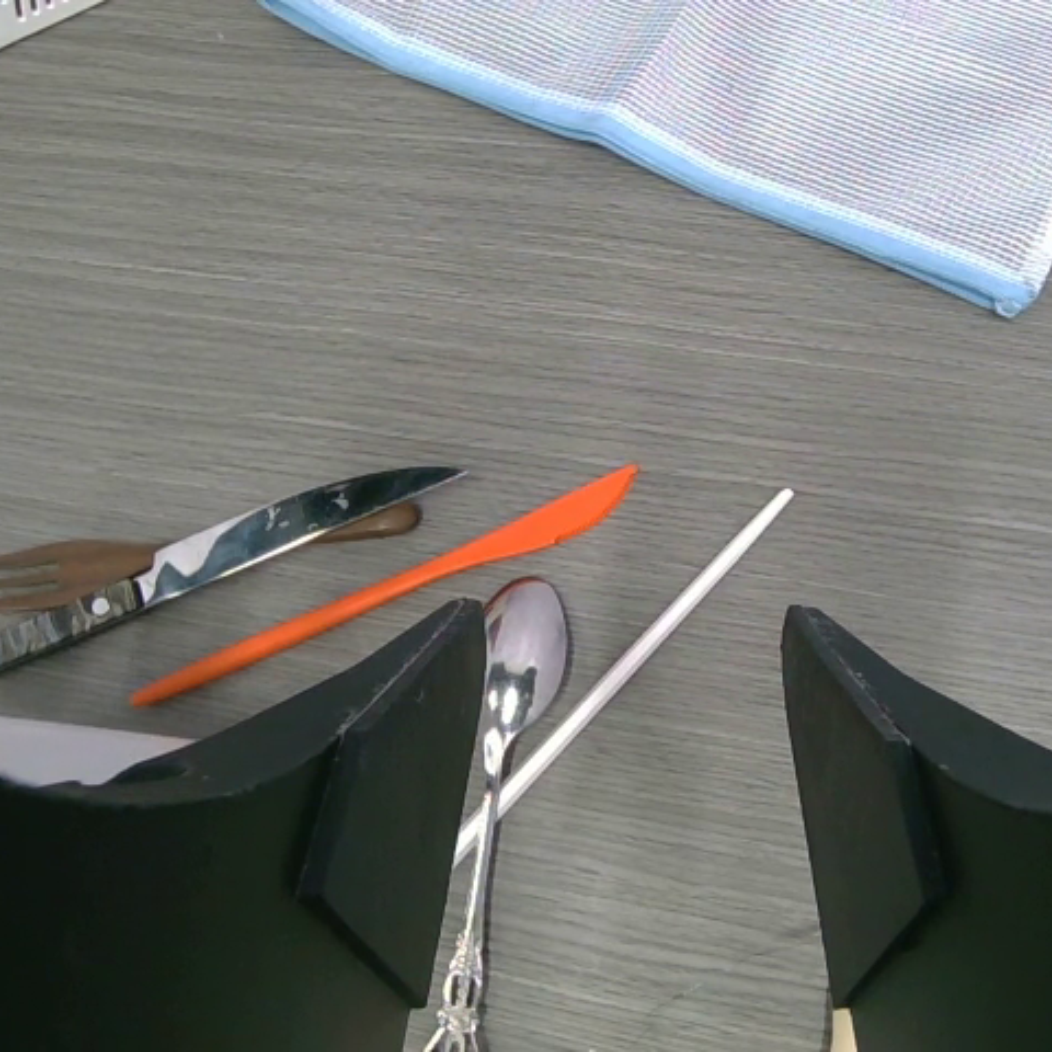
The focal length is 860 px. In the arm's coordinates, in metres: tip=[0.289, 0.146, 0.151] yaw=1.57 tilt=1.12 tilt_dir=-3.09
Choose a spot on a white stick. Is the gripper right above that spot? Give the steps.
White stick: pixel (654, 625)
Where the gripper would land: (681, 681)
Error right in the image ~ -0.008 m
Error up in the image ~ 0.018 m
Image right, in the arm's axes = (cos(yaw), sin(yaw)) = (cos(1.57), sin(1.57)) = (0.001, 1.000)
Image up, in the arm's axes = (-sin(yaw), cos(yaw)) = (-1.000, 0.001)
Move = error right * image right + error up * image up = -0.008 * (0.001, 1.000) + 0.018 * (-1.000, 0.001) = (-0.018, -0.008) m
Goal = tip + move = (0.289, 0.146) + (-0.018, -0.008) = (0.271, 0.138) m
Distance to move = sqrt((-0.018)**2 + (-0.008)**2) = 0.01970 m
Lined up (within 0.02 m)? 0.01970 < 0.02, so yes
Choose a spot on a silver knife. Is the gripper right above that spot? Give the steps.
Silver knife: pixel (270, 527)
Where the gripper would land: (681, 681)
Error right in the image ~ -0.138 m
Error up in the image ~ 0.051 m
Image right, in the arm's axes = (cos(yaw), sin(yaw)) = (cos(1.57), sin(1.57)) = (0.001, 1.000)
Image up, in the arm's axes = (-sin(yaw), cos(yaw)) = (-1.000, 0.001)
Move = error right * image right + error up * image up = -0.138 * (0.001, 1.000) + 0.051 * (-1.000, 0.001) = (-0.051, -0.138) m
Goal = tip + move = (0.289, 0.146) + (-0.051, -0.138) = (0.238, 0.008) m
Distance to move = sqrt((-0.051)**2 + (-0.138)**2) = 0.147 m
Lined up (within 0.02 m)? 0.147 >= 0.02, so no
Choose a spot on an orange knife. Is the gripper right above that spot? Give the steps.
Orange knife: pixel (380, 581)
Where the gripper would land: (681, 681)
Error right in the image ~ -0.102 m
Error up in the image ~ 0.033 m
Image right, in the arm's axes = (cos(yaw), sin(yaw)) = (cos(1.57), sin(1.57)) = (0.001, 1.000)
Image up, in the arm's axes = (-sin(yaw), cos(yaw)) = (-1.000, 0.001)
Move = error right * image right + error up * image up = -0.102 * (0.001, 1.000) + 0.033 * (-1.000, 0.001) = (-0.033, -0.102) m
Goal = tip + move = (0.289, 0.146) + (-0.033, -0.102) = (0.256, 0.044) m
Distance to move = sqrt((-0.033)**2 + (-0.102)**2) = 0.107 m
Lined up (within 0.02 m)? 0.107 >= 0.02, so no
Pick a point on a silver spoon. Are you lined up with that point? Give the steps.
Silver spoon: pixel (516, 658)
Where the gripper would land: (681, 681)
Error right in the image ~ -0.054 m
Error up in the image ~ 0.008 m
Image right, in the arm's axes = (cos(yaw), sin(yaw)) = (cos(1.57), sin(1.57)) = (0.001, 1.000)
Image up, in the arm's axes = (-sin(yaw), cos(yaw)) = (-1.000, 0.001)
Move = error right * image right + error up * image up = -0.054 * (0.001, 1.000) + 0.008 * (-1.000, 0.001) = (-0.008, -0.054) m
Goal = tip + move = (0.289, 0.146) + (-0.008, -0.054) = (0.281, 0.092) m
Distance to move = sqrt((-0.008)**2 + (-0.054)**2) = 0.055 m
Lined up (within 0.02 m)? 0.055 >= 0.02, so no
